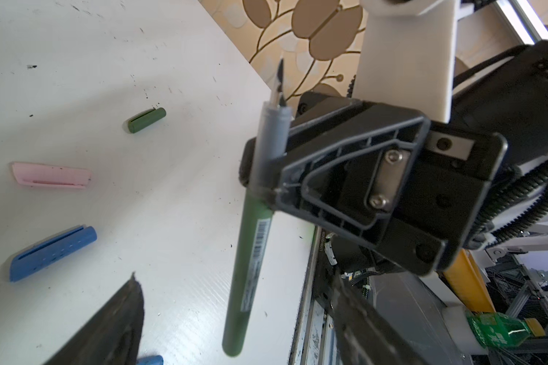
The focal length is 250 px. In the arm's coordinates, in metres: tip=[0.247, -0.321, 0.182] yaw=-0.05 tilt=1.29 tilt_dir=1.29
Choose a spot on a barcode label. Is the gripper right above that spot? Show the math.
Barcode label: pixel (255, 258)
Spot straight below the gripper: (105, 347)
Error right in the picture ≈ 0.001 m
Error up in the picture ≈ 0.011 m
Picture right, in the arm's axes = (cos(yaw), sin(yaw)) = (cos(-0.05), sin(-0.05)) = (0.999, -0.050)
Picture up, in the arm's axes = (-sin(yaw), cos(yaw)) = (0.050, 0.999)
Move = error right × picture right + error up × picture up = 0.001 × (0.999, -0.050) + 0.011 × (0.050, 0.999) = (0.002, 0.011) m
Goal = tip + move = (0.247, -0.321) + (0.002, 0.011) = (0.249, -0.310) m
Length of the move = √(0.002² + 0.011²) = 0.011 m
Lined up (within 0.02 m)? 0.011 < 0.02, so yes
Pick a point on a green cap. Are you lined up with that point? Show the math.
Green cap: pixel (146, 120)
Spot straight below the gripper: (105, 347)
Error right in the picture ≈ -0.031 m (measured in the arm's xy plane; from this camera angle, the point appears right of the landing spot)
Error up in the picture ≈ 0.211 m
Picture right, in the arm's axes = (cos(yaw), sin(yaw)) = (cos(-0.05), sin(-0.05)) = (0.999, -0.050)
Picture up, in the arm's axes = (-sin(yaw), cos(yaw)) = (0.050, 0.999)
Move = error right × picture right + error up × picture up = -0.031 × (0.999, -0.050) + 0.211 × (0.050, 0.999) = (-0.020, 0.212) m
Goal = tip + move = (0.247, -0.321) + (-0.020, 0.212) = (0.227, -0.109) m
Length of the move = √((-0.020)² + 0.212²) = 0.213 m
Lined up (within 0.02 m)? 0.213 ≥ 0.02, so no
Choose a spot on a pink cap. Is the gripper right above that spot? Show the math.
Pink cap: pixel (51, 175)
Spot straight below the gripper: (105, 347)
Error right in the picture ≈ -0.088 m
Error up in the picture ≈ 0.111 m
Picture right, in the arm's axes = (cos(yaw), sin(yaw)) = (cos(-0.05), sin(-0.05)) = (0.999, -0.050)
Picture up, in the arm's axes = (-sin(yaw), cos(yaw)) = (0.050, 0.999)
Move = error right × picture right + error up × picture up = -0.088 × (0.999, -0.050) + 0.111 × (0.050, 0.999) = (-0.082, 0.115) m
Goal = tip + move = (0.247, -0.321) + (-0.082, 0.115) = (0.165, -0.206) m
Length of the move = √((-0.082)² + 0.115²) = 0.141 m
Lined up (within 0.02 m)? 0.141 ≥ 0.02, so no
